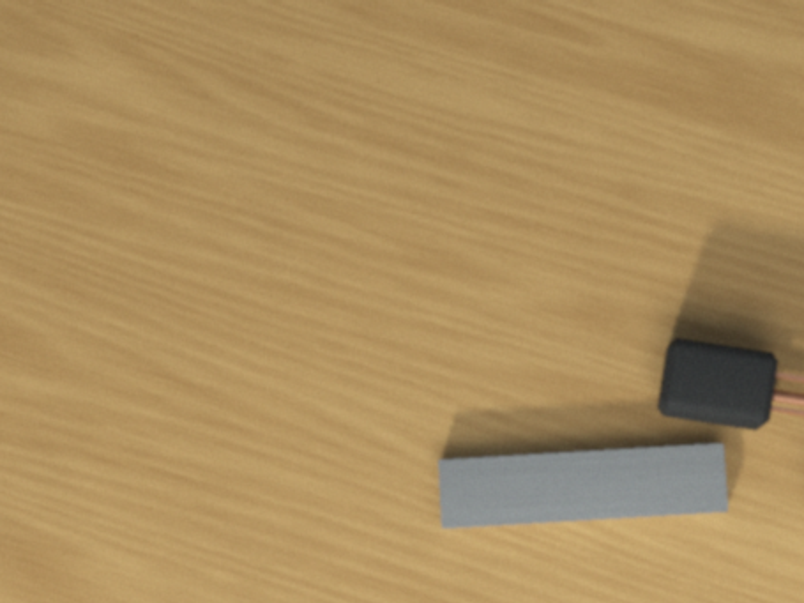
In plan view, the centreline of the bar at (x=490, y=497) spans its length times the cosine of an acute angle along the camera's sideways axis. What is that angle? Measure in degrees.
3°.

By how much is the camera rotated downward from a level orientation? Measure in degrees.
80°.

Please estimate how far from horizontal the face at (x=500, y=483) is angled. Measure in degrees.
0°.

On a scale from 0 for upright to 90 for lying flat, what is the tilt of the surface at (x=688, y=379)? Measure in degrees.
90°.

